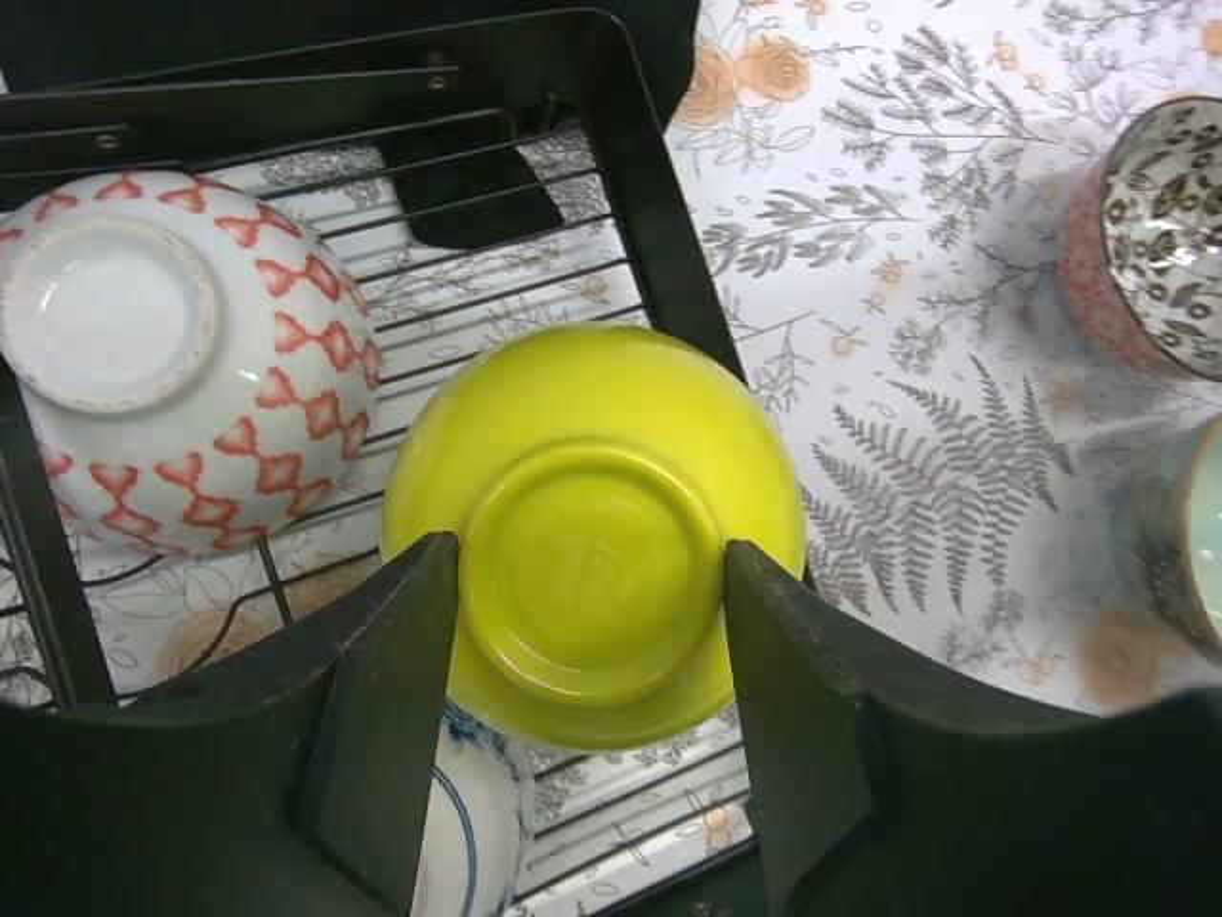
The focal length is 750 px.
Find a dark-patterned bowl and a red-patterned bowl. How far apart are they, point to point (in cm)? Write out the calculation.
Dark-patterned bowl: pixel (1138, 272), depth ~ 33.8 cm
Red-patterned bowl: pixel (188, 344), depth ~ 18.1 cm
Offset across the image ~ 35.3 cm
Depth offset = 33.8 - 18.1 = 15.7 cm
Straight-line distance = sqrt(offset across the image**2 + depth offset**2) = sqrt(35.3**2 + 15.7**2) = 38.6 cm
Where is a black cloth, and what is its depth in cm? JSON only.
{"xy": [58, 42], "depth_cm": 23.3}
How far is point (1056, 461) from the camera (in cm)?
32.9
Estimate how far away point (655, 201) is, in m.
0.243
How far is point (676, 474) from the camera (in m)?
0.145
